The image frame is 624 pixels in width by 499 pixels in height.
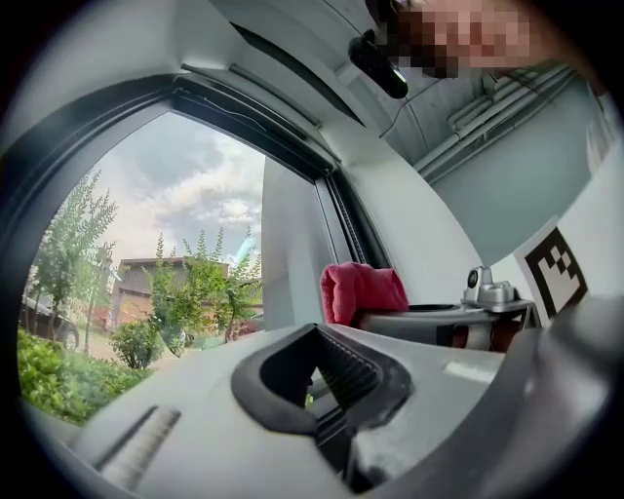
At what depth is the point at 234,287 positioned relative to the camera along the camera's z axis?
201.7 centimetres

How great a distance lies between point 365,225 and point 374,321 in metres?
0.41

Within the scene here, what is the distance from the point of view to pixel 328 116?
875 mm

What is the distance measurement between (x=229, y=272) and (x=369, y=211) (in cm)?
218.5

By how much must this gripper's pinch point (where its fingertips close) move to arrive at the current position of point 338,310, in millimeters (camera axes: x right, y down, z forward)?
(14, -2, 9)

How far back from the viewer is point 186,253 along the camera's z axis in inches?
69.11

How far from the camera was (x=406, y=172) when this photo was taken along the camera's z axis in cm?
41.5

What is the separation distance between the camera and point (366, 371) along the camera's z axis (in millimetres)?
58

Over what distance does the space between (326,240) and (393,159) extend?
405 millimetres

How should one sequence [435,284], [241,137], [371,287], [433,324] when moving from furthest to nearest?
[241,137]
[435,284]
[371,287]
[433,324]

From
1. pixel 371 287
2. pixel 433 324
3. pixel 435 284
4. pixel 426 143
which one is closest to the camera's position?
pixel 433 324

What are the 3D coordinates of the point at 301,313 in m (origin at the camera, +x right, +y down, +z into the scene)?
(-0.052, 0.291, 0.636)

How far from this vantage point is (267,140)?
439 mm

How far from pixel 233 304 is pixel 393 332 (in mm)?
2361

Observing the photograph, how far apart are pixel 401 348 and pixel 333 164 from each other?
71.2 cm

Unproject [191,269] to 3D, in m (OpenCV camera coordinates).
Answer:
(-1.754, 0.288, 1.761)

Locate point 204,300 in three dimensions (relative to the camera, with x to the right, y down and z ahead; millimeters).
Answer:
(-1553, 730, 1756)

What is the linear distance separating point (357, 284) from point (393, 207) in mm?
415

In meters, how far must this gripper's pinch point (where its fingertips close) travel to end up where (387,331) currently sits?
0.05

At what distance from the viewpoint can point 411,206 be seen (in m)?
0.39

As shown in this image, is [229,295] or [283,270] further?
[229,295]

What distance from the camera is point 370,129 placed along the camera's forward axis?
110.6 centimetres

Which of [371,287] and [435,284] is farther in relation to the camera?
[435,284]

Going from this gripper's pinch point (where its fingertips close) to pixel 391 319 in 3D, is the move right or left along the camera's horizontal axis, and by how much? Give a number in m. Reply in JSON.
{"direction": "right", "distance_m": 0.050}

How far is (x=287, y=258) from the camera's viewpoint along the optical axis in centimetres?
84.5

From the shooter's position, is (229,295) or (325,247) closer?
(325,247)

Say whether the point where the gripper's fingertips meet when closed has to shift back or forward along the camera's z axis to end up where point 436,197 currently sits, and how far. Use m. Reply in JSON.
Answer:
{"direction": "forward", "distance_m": 0.226}
